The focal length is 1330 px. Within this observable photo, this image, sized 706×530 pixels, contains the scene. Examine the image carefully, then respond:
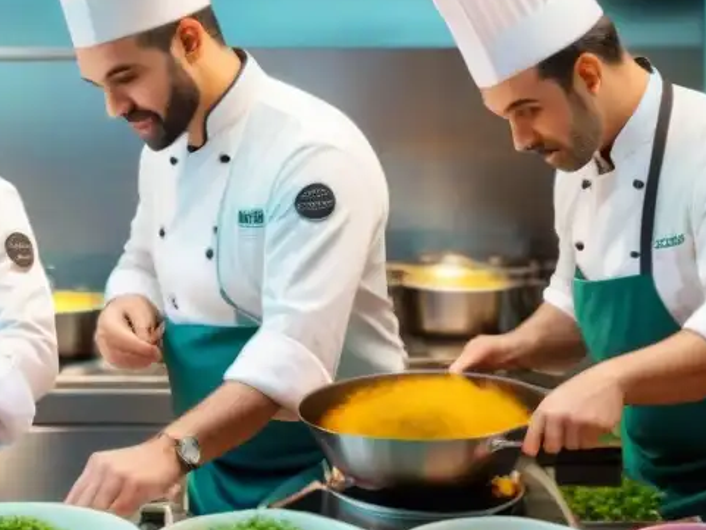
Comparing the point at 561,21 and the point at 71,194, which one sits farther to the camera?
the point at 71,194

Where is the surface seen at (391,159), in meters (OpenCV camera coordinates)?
(0.12, -0.33, 4.18)

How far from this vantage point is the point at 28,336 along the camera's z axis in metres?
2.26

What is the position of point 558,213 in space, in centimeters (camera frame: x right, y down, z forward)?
(40, -10, 266)

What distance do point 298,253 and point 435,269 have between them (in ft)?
5.74

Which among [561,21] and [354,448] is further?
[561,21]

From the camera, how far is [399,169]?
13.7ft

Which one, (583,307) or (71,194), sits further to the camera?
(71,194)

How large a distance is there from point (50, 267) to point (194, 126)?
179 centimetres

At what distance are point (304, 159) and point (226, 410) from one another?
49 cm

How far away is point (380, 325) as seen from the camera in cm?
249

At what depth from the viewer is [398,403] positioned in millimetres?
1923

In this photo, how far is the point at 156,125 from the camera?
7.51 feet

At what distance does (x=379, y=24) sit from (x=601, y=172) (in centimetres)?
182

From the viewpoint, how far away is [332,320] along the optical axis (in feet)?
7.06

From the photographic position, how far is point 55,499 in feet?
10.9

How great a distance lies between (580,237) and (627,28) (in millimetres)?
1834

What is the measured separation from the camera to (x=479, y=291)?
362 centimetres

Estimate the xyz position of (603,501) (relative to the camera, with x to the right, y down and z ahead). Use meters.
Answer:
(0.43, 0.41, 2.40)

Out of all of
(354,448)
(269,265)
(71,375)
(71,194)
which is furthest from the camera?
(71,194)

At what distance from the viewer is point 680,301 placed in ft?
7.84

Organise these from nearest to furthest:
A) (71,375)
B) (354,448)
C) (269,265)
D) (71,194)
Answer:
1. (354,448)
2. (269,265)
3. (71,375)
4. (71,194)

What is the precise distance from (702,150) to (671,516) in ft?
2.20
